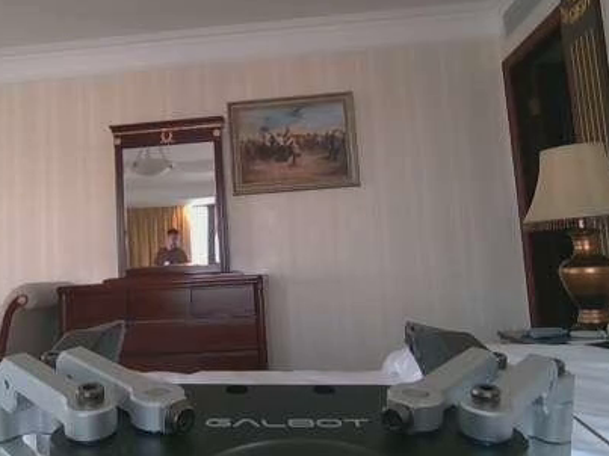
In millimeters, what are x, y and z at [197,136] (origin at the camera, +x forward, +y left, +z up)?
(3652, 673, 575)

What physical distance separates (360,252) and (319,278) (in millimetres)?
291

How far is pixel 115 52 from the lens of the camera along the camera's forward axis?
3.71m

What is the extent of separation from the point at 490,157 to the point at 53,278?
2797 millimetres

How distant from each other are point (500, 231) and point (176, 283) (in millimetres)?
1939

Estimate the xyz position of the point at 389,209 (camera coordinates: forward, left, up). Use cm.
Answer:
(367.6, -50.6, 11.8)

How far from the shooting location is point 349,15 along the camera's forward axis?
12.165 ft

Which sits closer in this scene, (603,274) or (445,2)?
(603,274)

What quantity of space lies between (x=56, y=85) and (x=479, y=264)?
2.89 m

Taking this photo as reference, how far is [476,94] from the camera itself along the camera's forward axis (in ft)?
12.24

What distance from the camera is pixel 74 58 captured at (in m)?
3.71

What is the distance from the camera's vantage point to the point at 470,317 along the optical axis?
3.63m

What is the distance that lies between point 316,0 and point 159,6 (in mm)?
926

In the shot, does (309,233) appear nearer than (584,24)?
No

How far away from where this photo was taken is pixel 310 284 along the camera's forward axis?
363.4 centimetres

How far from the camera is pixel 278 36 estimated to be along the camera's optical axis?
374.3 cm

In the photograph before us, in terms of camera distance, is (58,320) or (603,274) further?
(58,320)

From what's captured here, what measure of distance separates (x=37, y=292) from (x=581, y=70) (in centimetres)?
283.3

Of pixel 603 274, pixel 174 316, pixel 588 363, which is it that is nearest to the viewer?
pixel 588 363

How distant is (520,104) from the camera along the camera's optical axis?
11.796 feet

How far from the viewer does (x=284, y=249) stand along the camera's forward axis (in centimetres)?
364.9

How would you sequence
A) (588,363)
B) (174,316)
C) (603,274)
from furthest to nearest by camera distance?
(174,316) → (603,274) → (588,363)

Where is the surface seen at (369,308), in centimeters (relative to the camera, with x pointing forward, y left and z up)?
(362.8, -37.9, -47.9)
